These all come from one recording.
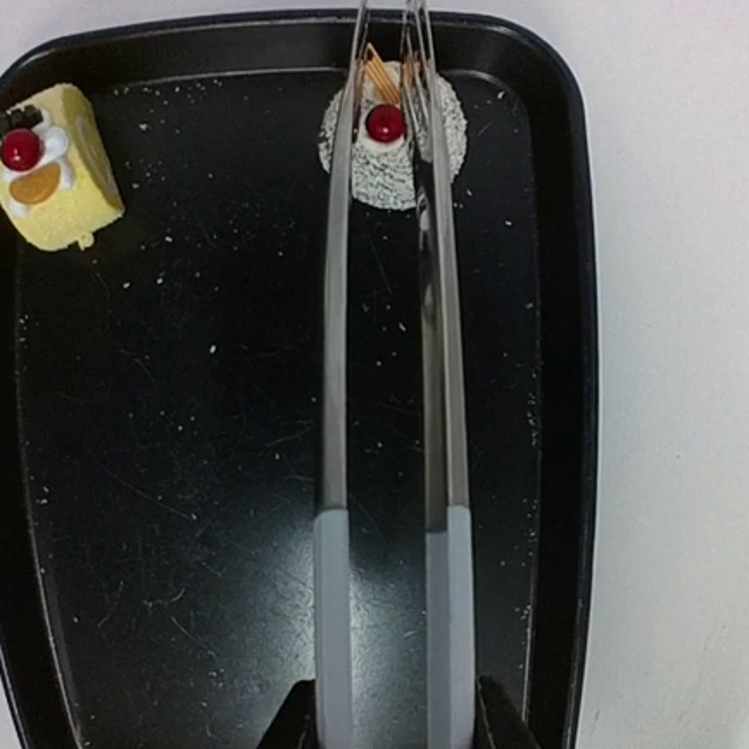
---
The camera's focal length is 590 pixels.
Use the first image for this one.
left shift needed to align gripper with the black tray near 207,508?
Yes
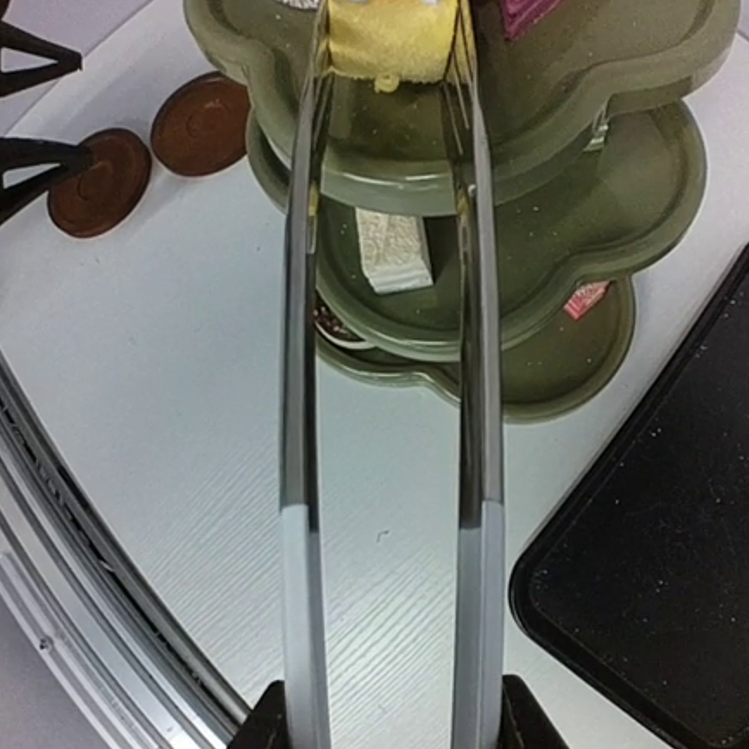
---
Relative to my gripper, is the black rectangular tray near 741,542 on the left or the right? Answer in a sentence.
The side of the gripper that the black rectangular tray near 741,542 is on is the right.
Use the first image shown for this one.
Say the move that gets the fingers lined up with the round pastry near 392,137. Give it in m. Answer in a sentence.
For the TCP to aim directly at the round pastry near 392,137, the required in-plane correction is 0.001 metres left and 0.086 metres up.
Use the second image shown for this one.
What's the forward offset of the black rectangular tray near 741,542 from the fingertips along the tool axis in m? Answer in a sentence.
Moving straight along its axis, the tool tip reaches the level of the black rectangular tray near 741,542 after 0.216 metres.
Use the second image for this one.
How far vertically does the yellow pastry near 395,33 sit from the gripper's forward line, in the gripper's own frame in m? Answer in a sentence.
In the gripper frame, the vertical correction needed to align with the yellow pastry near 395,33 is 0.115 metres up.
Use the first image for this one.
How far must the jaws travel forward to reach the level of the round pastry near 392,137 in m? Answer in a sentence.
The along-axis distance from the fingertips to the round pastry near 392,137 works out to 0.155 metres.
